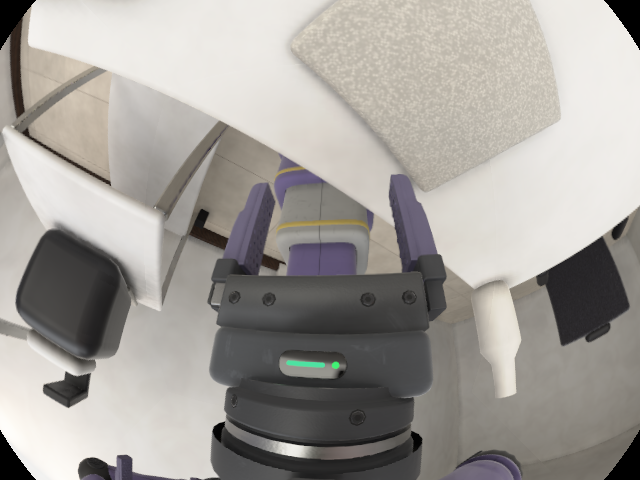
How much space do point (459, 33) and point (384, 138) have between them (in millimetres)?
91

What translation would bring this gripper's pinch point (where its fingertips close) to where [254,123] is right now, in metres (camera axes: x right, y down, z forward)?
(-0.055, -0.057, 0.021)

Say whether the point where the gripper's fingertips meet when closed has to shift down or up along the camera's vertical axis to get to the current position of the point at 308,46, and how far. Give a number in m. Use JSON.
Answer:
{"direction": "up", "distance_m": 0.077}

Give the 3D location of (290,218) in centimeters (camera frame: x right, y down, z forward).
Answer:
(-6.2, -4.5, 47.0)

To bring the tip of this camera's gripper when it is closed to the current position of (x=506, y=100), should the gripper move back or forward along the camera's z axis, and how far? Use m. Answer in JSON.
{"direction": "back", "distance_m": 0.032}

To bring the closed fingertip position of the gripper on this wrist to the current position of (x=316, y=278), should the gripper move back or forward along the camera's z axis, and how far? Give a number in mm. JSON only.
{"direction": "back", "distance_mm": 54}

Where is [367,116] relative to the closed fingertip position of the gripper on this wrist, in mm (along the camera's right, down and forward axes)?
(25, -50, 1)

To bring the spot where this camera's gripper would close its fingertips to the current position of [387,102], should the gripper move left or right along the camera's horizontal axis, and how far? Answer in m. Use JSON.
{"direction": "right", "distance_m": 0.037}

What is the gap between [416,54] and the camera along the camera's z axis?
89 millimetres

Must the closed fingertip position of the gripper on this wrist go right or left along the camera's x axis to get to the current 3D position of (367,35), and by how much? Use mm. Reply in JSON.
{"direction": "right", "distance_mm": 20}

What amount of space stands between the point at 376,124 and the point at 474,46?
0.288ft

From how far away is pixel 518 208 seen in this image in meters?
0.192

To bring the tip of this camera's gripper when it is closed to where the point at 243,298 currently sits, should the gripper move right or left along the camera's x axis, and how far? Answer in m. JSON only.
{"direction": "left", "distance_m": 0.031}

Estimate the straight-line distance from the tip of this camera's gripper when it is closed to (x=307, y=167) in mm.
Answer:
66

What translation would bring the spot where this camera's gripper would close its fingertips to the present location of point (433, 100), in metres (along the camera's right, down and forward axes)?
(0.067, -0.059, -0.016)

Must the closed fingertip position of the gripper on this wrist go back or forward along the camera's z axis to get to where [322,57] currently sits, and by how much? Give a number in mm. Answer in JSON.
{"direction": "back", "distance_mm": 29}

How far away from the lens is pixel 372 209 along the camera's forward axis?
219mm

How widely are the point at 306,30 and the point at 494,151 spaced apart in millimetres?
159

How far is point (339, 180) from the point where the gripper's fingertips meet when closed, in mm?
69

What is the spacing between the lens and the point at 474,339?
3.083 meters
